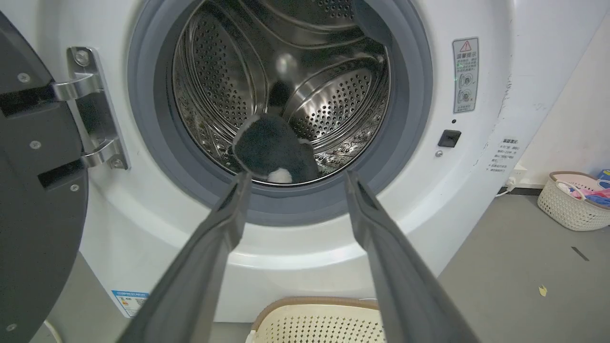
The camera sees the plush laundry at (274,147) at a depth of 49.9 centimetres.
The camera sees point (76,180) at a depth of 23.5 centimetres.
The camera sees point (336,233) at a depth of 36.9 centimetres.
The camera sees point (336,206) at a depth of 33.6 centimetres.
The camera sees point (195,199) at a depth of 32.5 centimetres.
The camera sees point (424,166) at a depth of 30.5 centimetres.
